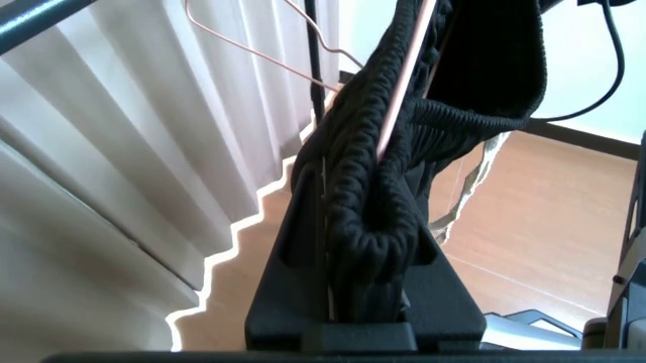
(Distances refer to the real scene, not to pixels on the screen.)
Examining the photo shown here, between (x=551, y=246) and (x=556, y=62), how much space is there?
3.008 feet

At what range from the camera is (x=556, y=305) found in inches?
48.05

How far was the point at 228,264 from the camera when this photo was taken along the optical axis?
1364 mm

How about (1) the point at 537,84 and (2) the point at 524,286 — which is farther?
(2) the point at 524,286

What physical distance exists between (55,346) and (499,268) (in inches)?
58.79

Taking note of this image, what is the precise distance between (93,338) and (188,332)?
0.372m

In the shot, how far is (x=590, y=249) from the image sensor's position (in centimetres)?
133.6

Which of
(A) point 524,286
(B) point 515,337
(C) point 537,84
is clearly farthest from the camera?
(A) point 524,286

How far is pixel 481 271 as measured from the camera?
1341mm

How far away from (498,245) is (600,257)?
1.249 feet

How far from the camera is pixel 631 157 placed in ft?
5.072

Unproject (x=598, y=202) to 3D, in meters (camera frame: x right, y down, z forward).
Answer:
(1.259, 0.091, 1.462)

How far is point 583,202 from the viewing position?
1.474 m

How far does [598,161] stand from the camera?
5.234ft

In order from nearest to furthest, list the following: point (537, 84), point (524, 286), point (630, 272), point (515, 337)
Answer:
point (537, 84)
point (630, 272)
point (515, 337)
point (524, 286)

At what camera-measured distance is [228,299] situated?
128.4 cm

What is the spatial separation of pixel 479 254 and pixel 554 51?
3.462ft

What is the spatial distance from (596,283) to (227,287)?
1.441 metres

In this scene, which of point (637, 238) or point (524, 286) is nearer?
point (637, 238)

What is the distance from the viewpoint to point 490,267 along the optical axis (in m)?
1.347

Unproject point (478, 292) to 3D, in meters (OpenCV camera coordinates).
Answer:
(0.627, 0.438, 1.281)

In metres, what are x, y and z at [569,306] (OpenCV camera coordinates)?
(0.938, 0.466, 1.211)
